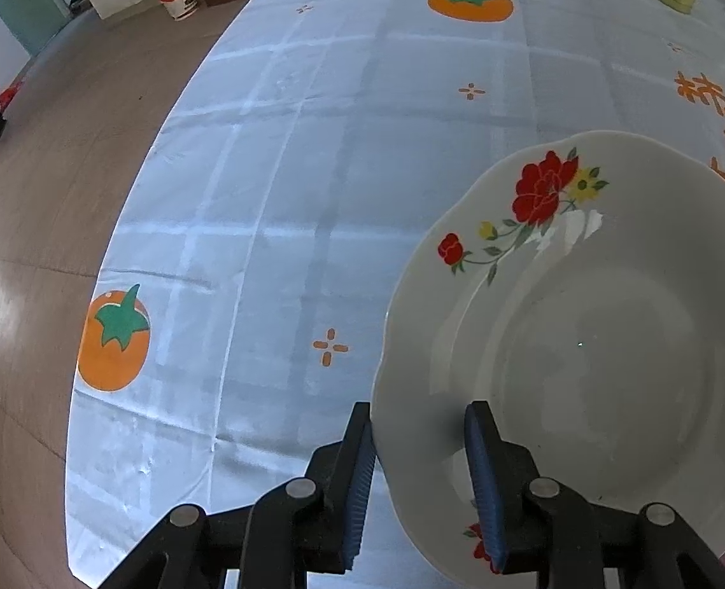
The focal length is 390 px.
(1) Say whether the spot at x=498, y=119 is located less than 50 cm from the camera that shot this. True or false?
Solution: true
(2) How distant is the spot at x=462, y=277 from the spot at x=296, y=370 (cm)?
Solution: about 13.1 cm
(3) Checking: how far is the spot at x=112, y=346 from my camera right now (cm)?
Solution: about 25.2 cm
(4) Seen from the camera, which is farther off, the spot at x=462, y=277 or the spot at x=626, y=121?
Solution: the spot at x=626, y=121
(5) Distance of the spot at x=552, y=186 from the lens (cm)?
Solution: about 11.5 cm
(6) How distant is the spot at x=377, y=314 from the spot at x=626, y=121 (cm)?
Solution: about 24.9 cm
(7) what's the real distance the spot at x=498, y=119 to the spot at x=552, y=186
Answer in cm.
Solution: about 17.0 cm
